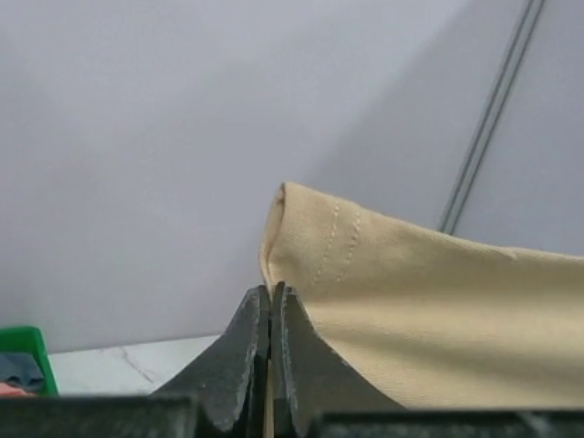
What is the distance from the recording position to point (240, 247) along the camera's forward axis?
0.98 m

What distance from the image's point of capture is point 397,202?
1115 millimetres

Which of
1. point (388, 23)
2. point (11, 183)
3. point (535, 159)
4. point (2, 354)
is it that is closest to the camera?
point (11, 183)

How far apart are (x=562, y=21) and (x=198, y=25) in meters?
0.67

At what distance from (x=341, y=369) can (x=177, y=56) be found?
74.1 centimetres

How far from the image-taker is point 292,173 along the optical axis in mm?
956

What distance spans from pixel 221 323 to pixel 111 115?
1.503 feet

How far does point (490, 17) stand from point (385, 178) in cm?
34.6

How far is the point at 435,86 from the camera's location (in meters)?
1.02

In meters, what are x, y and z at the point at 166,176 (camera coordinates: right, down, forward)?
(-0.193, -0.066, 0.844)

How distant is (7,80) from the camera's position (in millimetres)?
677

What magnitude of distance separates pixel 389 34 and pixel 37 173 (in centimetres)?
59.1

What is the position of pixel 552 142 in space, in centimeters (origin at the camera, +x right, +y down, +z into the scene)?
(47.7, -14.0, 101.8)

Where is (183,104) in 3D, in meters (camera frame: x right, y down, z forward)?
(-0.159, -0.167, 0.802)

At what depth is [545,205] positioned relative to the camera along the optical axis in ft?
3.36

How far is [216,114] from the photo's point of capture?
836 millimetres

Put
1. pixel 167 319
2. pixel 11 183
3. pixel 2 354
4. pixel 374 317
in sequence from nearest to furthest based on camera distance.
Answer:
1. pixel 374 317
2. pixel 11 183
3. pixel 2 354
4. pixel 167 319

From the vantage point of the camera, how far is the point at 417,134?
105.2cm

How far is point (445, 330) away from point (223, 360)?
0.436 ft

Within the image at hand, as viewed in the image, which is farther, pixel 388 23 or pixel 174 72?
pixel 388 23

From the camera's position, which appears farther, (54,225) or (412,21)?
(412,21)

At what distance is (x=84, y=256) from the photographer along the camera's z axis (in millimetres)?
841

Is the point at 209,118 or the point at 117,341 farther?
the point at 117,341
